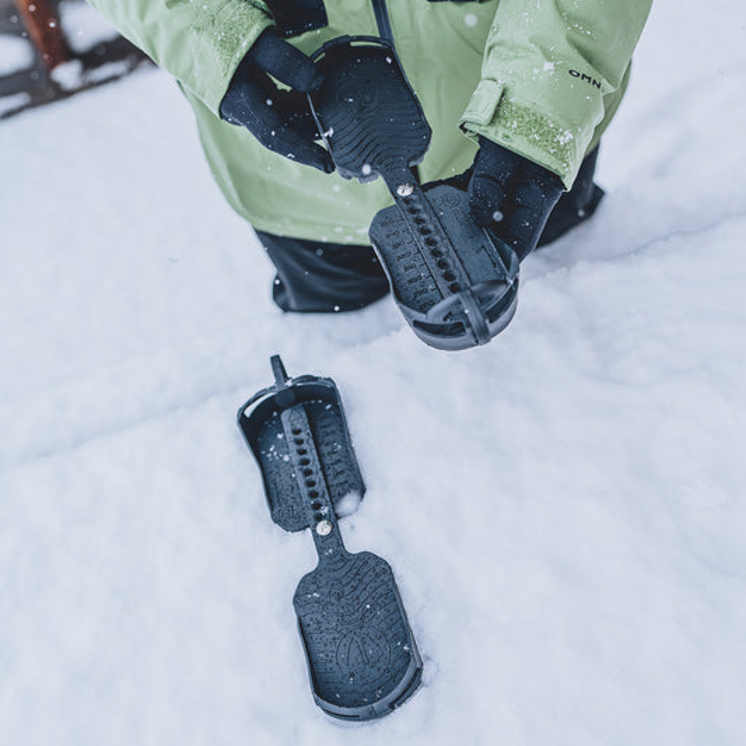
Operator: To grasp the black glove located at (276,102), what opening width is needed?
A) 1.9 in
B) 7.3 in
C) 1.0 in
D) 3.7 in
Robot: D
Operator: What is the real-world size of the second black traction cleat located at (342,577) at its longest?
A) 27.0 in
B) 13.2 in
Robot: B
Operator: How far is the second black traction cleat located at (342,577) from where the picture was taken?
A) 16.2 in
B) 34.1 in
Robot: B
